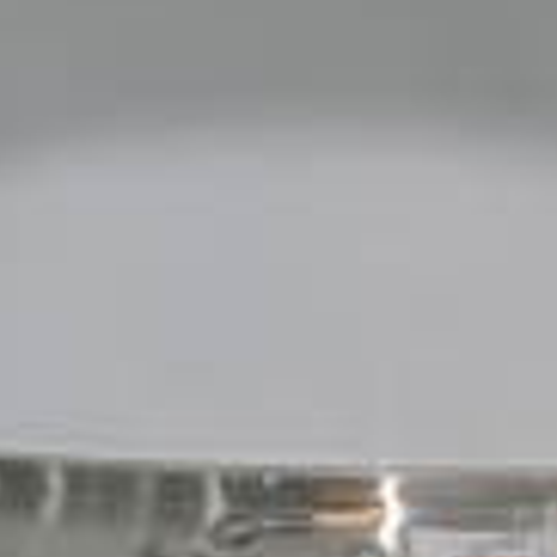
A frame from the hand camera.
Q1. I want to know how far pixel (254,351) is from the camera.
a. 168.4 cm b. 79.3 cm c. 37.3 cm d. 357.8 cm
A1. c

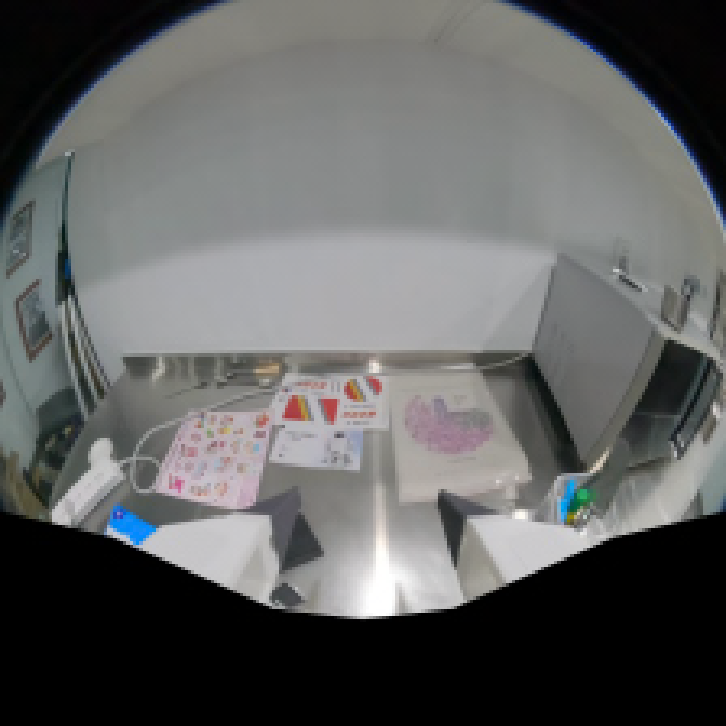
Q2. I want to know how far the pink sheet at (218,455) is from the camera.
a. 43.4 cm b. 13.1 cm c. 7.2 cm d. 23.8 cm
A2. a

